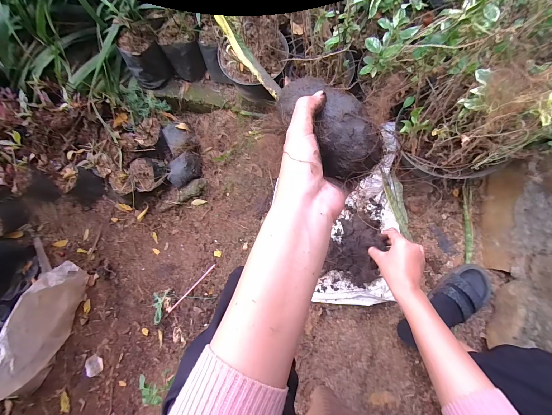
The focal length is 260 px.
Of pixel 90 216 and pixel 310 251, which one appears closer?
pixel 310 251

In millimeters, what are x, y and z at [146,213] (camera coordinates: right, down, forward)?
(-505, 22, 998)

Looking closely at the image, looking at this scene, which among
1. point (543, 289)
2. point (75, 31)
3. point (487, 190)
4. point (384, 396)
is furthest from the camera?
point (75, 31)

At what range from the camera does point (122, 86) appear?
2.907 ft

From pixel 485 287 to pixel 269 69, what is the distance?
778 millimetres

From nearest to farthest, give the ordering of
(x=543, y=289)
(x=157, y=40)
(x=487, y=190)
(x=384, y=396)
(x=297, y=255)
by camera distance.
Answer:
1. (x=297, y=255)
2. (x=543, y=289)
3. (x=384, y=396)
4. (x=487, y=190)
5. (x=157, y=40)

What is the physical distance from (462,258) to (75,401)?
136.0 centimetres

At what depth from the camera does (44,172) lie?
34.67 inches

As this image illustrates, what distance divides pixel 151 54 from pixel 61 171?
54.3cm

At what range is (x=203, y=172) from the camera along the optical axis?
945mm

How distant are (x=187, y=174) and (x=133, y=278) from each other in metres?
0.471

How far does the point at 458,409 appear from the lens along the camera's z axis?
31.0 centimetres

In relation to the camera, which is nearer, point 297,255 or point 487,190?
point 297,255

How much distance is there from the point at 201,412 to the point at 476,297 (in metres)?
0.716

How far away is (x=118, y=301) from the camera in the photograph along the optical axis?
0.985m

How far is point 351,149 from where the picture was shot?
0.736 feet

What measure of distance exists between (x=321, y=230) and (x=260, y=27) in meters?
0.657

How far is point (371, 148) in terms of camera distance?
8.74 inches

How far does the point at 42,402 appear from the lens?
942mm

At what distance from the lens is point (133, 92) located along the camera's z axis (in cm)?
89.4

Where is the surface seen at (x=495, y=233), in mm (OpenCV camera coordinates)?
(565, 68, 662)

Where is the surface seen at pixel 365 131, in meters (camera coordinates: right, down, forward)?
(0.076, -0.064, 0.219)

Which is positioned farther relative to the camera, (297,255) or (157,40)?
(157,40)
